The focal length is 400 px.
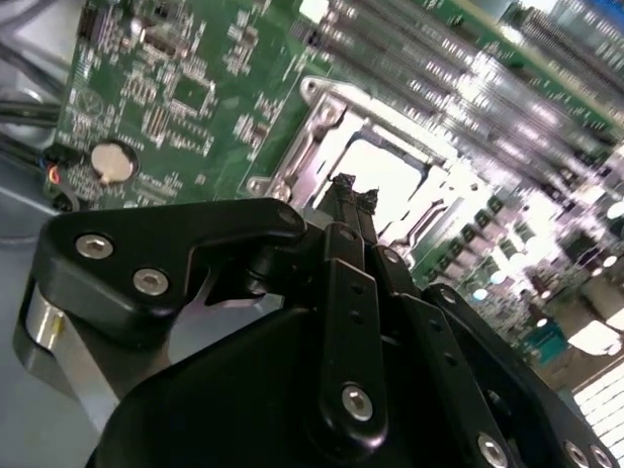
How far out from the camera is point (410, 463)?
0.065 m

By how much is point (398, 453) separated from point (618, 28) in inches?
7.34

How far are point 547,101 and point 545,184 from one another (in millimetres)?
40

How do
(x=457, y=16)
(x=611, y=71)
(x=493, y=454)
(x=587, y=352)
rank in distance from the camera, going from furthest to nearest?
(x=587, y=352)
(x=611, y=71)
(x=457, y=16)
(x=493, y=454)

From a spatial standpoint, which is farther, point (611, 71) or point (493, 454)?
point (611, 71)

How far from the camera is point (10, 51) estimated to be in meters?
0.187

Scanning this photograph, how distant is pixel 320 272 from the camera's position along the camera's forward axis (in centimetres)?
10.2

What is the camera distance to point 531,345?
25.3 cm

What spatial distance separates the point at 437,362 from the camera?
0.261ft

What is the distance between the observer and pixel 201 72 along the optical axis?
17.6cm

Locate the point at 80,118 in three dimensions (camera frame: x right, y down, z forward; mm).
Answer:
(-109, -55, 188)

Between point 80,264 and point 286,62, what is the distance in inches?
5.28

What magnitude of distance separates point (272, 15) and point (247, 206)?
9.8 cm

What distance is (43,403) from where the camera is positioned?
14.1 centimetres

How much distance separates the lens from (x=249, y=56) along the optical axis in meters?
0.171

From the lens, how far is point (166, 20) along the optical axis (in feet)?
0.539

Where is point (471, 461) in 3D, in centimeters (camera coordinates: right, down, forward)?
(2.4, 3.5, 6.1)

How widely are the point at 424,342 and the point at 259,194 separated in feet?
0.451

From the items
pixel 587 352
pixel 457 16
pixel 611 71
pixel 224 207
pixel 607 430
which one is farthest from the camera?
pixel 587 352

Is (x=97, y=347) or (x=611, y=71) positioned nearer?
(x=97, y=347)

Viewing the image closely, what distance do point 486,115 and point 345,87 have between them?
65mm

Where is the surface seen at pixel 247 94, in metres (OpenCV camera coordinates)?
(-0.029, -0.063, 0.180)

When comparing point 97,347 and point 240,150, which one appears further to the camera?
point 240,150
